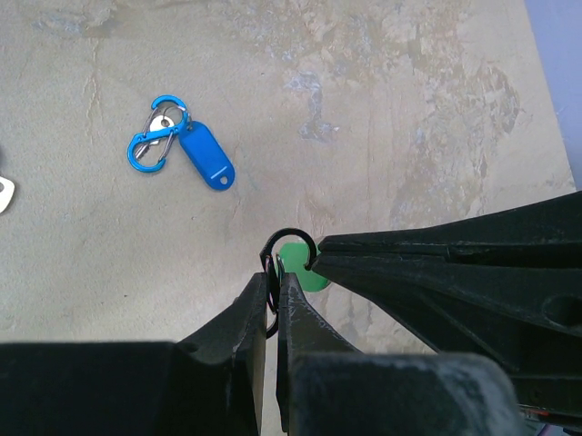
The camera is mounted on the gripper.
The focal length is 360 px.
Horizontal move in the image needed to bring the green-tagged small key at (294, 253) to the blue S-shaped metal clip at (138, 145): left.
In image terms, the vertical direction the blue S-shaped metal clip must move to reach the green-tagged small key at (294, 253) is down.
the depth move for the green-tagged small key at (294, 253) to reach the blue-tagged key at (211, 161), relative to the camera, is farther
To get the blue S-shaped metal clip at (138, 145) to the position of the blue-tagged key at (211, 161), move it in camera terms 41 mm right, 7 mm down and 17 mm forward.
